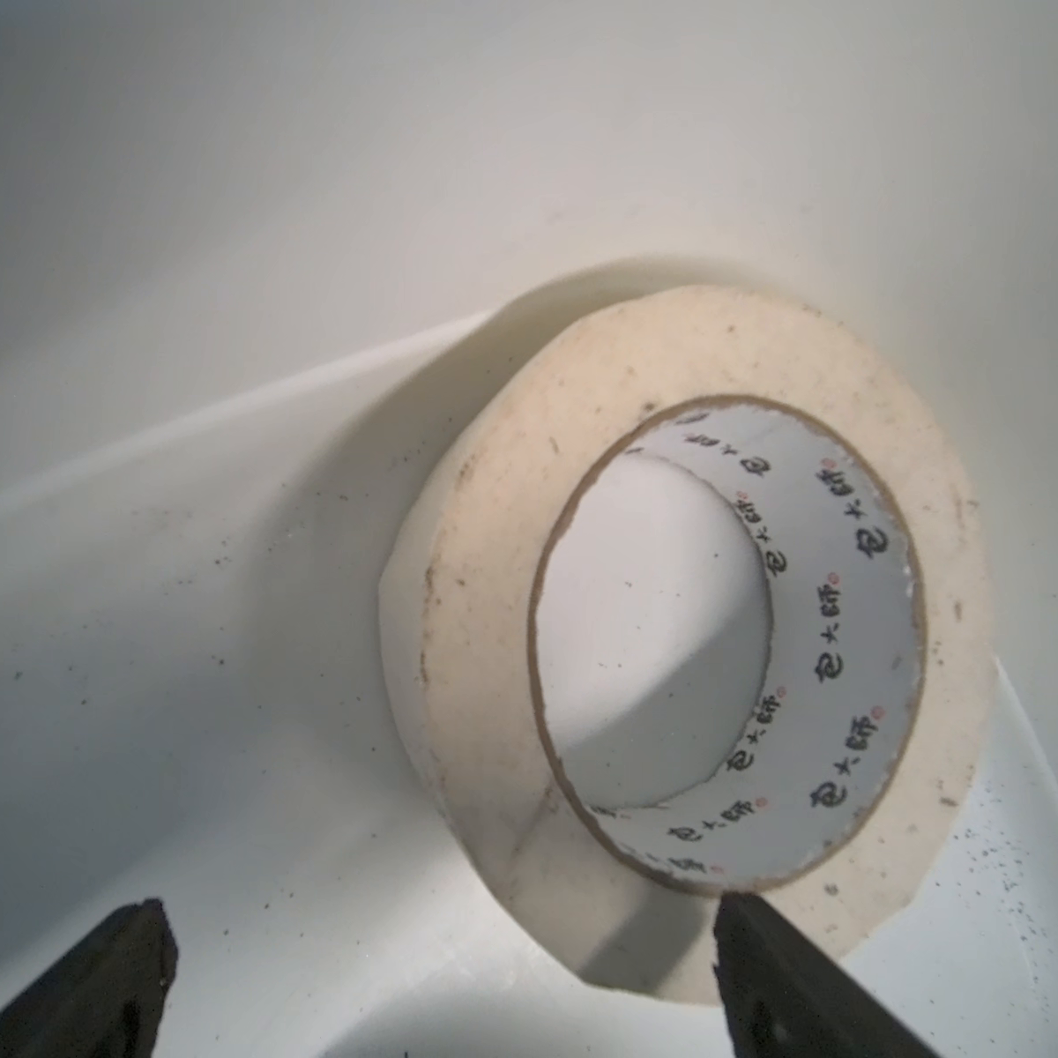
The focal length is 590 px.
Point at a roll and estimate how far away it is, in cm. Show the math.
Pixel: (716, 380)
Edges: (529, 361), (879, 923)
Apparent span = sqrt((879 - 529)^2 + (923 - 361)^2) = 662 px
Physical span: about 11.5 cm
Distance = focal length * physical span / apparent span = 590 * 11.5 / 662 = 10.2 cm
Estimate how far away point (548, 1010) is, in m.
0.13
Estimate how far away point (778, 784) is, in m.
0.13
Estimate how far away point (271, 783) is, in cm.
11.8
